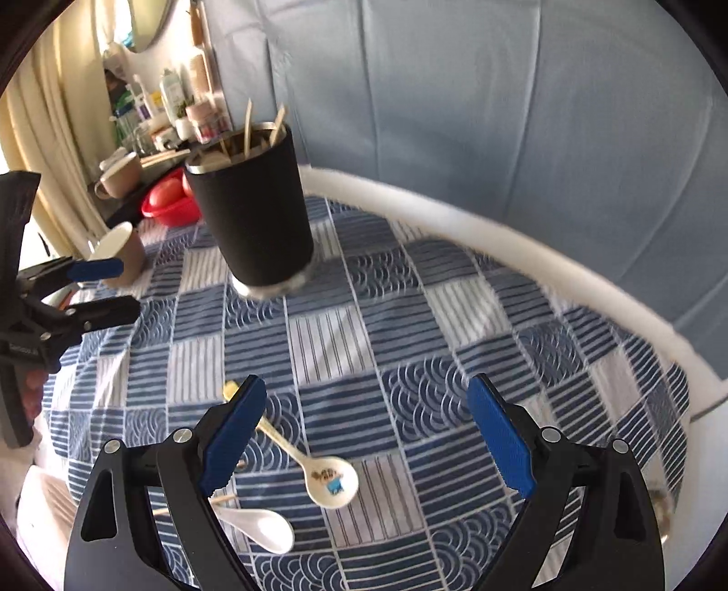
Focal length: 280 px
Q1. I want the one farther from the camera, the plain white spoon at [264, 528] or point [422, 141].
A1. point [422, 141]

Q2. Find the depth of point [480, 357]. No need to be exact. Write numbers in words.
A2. two hundred forty-eight millimetres

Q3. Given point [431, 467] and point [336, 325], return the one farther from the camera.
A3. point [336, 325]

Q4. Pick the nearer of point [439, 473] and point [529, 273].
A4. point [439, 473]

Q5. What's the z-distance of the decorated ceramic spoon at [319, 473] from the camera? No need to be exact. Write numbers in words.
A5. one hundred ninety-two millimetres

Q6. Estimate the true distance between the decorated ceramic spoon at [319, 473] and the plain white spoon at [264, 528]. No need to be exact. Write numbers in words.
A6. sixty-seven millimetres

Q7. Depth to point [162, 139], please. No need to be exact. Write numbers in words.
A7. four hundred ninety-five millimetres

